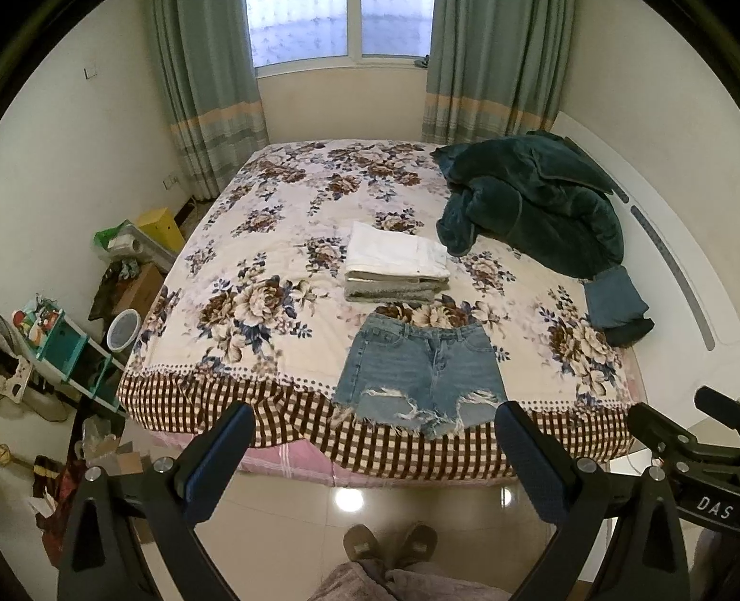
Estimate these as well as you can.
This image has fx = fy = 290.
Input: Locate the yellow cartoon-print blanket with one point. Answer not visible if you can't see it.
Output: not visible
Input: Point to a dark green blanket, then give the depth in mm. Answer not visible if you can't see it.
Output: (533,199), 959 mm
